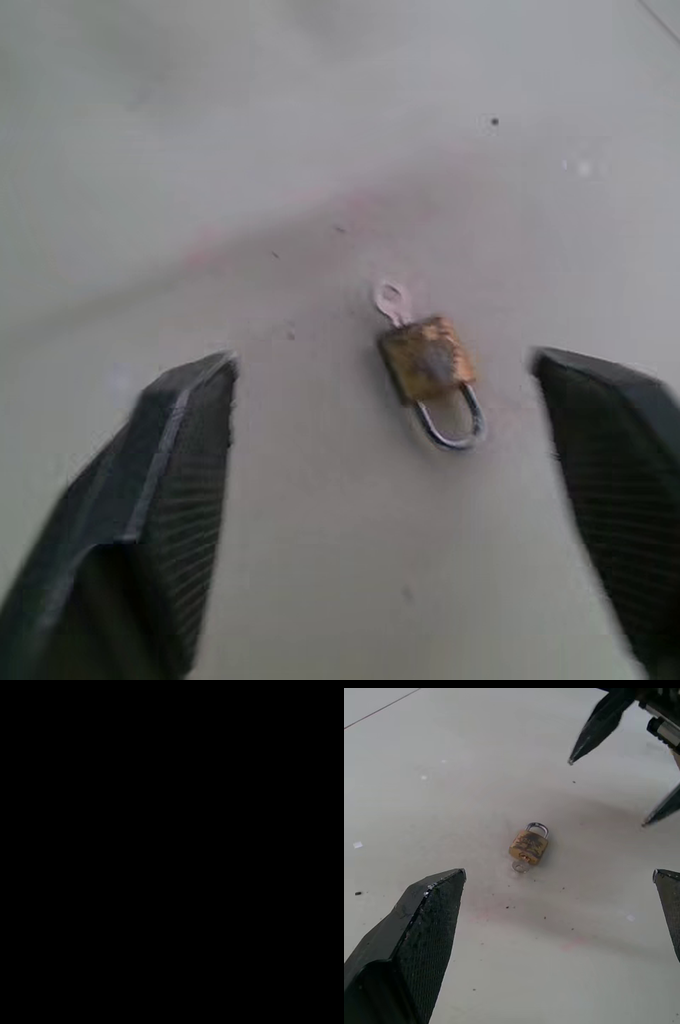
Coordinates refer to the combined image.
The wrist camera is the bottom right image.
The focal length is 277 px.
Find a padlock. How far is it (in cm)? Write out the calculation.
Pixel: (528, 845)
Endpoints: (514, 840), (542, 854)
Size in the image = √((542 − 514)² + (854 − 840)²) = 31 px
Real size ≈ 2.3 cm
Depth = focal length × real size ÷ size in the image = 277 × 2.3 ÷ 31 = 20.6 cm
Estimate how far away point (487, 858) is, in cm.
19.4
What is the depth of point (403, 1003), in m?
0.061
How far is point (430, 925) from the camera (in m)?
0.072
